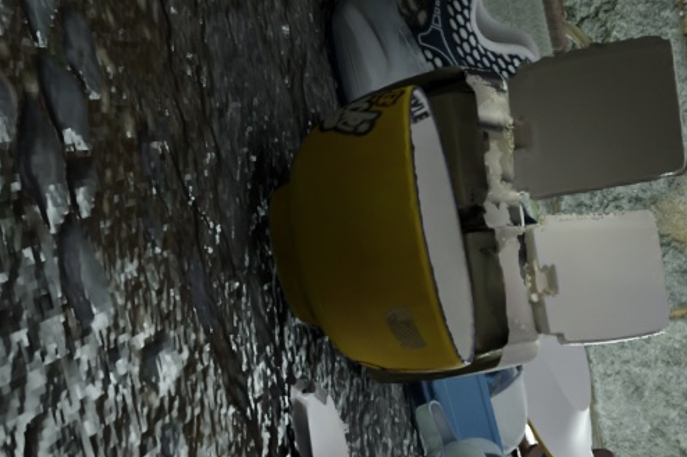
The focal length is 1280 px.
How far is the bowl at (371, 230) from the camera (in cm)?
52.7
